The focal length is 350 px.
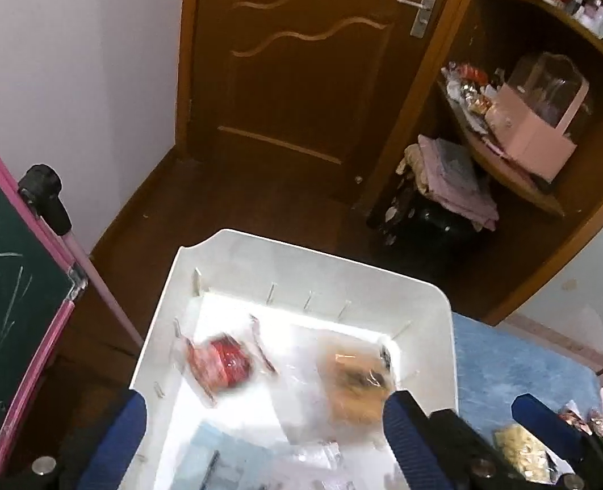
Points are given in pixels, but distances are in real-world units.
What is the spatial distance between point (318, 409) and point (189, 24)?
129.4 cm

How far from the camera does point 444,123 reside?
3.837 ft

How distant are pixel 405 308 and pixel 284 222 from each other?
1.08 metres

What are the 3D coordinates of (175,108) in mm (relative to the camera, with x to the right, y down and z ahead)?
(-495, -584, 1307)

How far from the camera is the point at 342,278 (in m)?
0.32

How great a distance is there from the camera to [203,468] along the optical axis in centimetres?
21.0

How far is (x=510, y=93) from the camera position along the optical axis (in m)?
0.77

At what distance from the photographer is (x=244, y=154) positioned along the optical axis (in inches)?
57.80

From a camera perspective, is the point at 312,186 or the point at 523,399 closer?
the point at 523,399

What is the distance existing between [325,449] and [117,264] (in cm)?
105.3

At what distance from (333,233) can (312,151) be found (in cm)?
34.6

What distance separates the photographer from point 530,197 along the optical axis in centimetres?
69.9

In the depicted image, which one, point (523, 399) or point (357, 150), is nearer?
point (523, 399)

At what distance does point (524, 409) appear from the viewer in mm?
167

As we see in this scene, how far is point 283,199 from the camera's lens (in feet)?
4.86

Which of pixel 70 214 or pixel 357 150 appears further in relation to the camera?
pixel 357 150

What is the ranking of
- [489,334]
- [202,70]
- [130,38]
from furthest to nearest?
[202,70], [130,38], [489,334]

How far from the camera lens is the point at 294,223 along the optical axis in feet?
4.59

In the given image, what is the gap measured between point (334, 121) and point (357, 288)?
1104mm

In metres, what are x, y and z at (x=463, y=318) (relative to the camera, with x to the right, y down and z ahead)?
(0.213, 0.088, 0.415)

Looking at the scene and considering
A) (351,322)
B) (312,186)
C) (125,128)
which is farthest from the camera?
(312,186)

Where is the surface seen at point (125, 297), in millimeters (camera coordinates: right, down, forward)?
(-556, 156, 1004)

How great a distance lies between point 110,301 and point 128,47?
756 millimetres
